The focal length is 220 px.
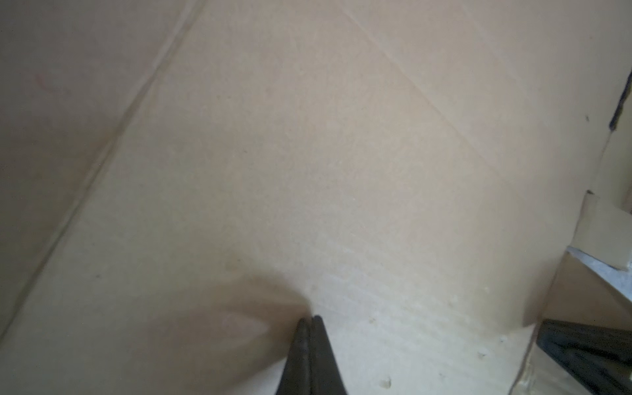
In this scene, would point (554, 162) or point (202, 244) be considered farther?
point (554, 162)

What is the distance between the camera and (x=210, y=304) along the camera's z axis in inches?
3.35

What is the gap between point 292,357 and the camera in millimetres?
72

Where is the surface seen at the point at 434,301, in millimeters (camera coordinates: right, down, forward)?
(72, 52, 127)

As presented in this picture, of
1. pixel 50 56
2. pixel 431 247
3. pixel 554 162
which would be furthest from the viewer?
pixel 554 162

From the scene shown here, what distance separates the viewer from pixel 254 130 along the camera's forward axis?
8.6cm

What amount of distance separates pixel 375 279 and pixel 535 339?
160mm

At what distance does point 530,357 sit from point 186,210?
25.4 centimetres

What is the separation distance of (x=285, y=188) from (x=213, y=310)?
0.172 feet

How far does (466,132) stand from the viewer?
0.411ft

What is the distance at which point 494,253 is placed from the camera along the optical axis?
0.14m

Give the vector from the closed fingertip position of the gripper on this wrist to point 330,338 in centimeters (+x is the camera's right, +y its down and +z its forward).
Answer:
(1.1, 0.9, 1.1)

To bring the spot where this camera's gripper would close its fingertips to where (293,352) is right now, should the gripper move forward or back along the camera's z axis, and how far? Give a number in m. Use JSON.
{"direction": "back", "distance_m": 0.020}

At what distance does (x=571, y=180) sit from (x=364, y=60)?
0.19 metres

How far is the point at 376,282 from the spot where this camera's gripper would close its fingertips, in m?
0.04

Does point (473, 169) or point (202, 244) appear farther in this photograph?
point (473, 169)

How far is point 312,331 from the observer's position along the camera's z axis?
84 mm

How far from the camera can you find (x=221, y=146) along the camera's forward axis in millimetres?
82

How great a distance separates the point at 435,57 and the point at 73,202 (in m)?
0.16

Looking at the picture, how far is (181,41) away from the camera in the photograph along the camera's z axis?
0.07m

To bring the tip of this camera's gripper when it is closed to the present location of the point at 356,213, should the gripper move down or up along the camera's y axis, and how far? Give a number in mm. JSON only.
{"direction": "up", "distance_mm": 47}

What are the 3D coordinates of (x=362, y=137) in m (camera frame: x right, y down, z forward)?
(0.025, -0.028, 0.102)

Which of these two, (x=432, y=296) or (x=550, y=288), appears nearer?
(x=432, y=296)

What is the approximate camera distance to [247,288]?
0.09m

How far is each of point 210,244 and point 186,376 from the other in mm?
48

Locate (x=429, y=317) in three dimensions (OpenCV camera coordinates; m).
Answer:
(0.069, 0.061, 0.126)

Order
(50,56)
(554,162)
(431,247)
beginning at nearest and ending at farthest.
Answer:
(50,56) < (431,247) < (554,162)
